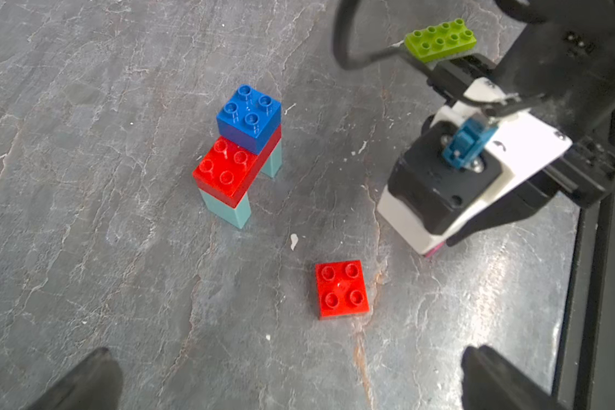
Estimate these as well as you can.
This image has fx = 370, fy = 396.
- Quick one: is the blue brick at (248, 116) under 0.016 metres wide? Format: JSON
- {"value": false}
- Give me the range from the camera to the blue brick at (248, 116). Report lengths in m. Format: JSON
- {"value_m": 0.233}
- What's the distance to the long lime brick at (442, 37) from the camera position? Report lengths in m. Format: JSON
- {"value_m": 0.366}
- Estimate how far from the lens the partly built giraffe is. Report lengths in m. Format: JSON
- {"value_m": 0.242}
